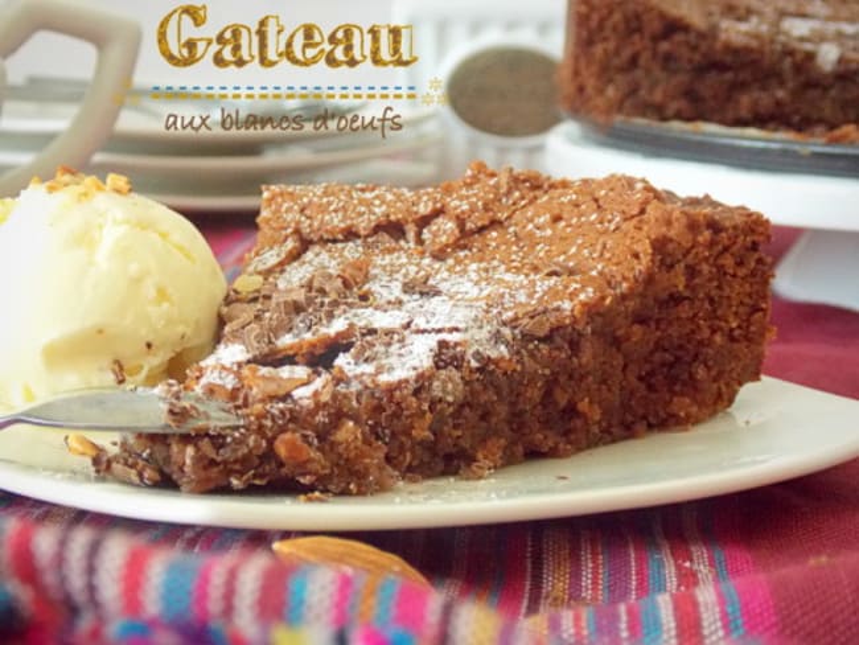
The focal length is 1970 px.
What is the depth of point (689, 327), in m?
0.321
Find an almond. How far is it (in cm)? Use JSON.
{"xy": [345, 557], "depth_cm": 25.2}
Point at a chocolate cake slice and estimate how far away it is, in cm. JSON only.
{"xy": [465, 333], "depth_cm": 29.1}
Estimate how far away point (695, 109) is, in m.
0.425
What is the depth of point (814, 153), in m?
0.398
